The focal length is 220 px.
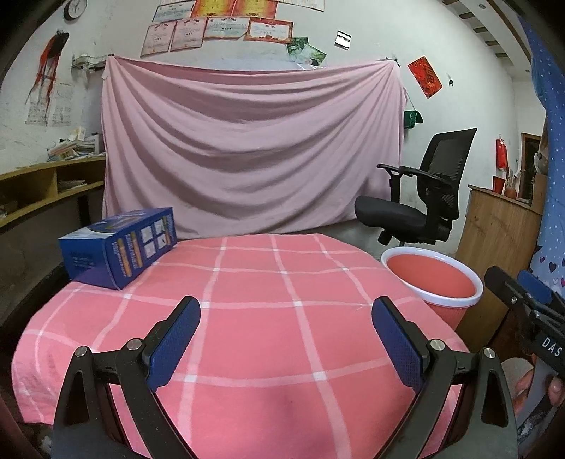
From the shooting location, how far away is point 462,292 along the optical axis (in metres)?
0.395

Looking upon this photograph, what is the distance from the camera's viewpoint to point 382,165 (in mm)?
1100

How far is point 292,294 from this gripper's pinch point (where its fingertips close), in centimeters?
14.5

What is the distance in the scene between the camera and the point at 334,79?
1.007 metres

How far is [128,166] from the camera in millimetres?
881

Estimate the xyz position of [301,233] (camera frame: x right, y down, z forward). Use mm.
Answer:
(110, -32, 1357)

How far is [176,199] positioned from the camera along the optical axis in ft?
3.428

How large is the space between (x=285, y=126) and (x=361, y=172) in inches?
20.84

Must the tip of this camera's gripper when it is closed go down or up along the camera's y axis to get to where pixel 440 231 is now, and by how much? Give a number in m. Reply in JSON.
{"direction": "up", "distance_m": 0.064}

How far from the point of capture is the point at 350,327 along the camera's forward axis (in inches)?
8.25

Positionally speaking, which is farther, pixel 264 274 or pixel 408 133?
pixel 408 133

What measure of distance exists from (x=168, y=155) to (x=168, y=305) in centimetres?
100.4

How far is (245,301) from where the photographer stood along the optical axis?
24.4cm

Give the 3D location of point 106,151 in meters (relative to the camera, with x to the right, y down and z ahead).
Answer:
(-0.927, -0.455, 0.779)

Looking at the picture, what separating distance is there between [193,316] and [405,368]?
104mm

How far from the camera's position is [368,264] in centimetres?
38.5

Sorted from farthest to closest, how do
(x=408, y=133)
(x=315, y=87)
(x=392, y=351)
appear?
(x=408, y=133), (x=315, y=87), (x=392, y=351)

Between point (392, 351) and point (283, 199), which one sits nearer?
point (392, 351)

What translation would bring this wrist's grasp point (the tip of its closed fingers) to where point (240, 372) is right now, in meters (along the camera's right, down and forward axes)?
(-0.036, 0.077, 0.023)

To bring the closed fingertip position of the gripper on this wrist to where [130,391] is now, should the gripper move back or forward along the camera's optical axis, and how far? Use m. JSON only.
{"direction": "back", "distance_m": 0.090}

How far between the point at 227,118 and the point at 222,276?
1.001 m

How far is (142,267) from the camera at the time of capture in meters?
0.274

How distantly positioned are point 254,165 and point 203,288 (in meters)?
0.953

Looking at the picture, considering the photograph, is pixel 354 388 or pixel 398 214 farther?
pixel 398 214

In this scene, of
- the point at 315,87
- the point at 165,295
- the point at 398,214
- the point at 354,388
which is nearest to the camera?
the point at 354,388

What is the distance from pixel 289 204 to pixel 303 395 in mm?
1106

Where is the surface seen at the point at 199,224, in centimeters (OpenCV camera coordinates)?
(-45.6, -7.5, 110.9)
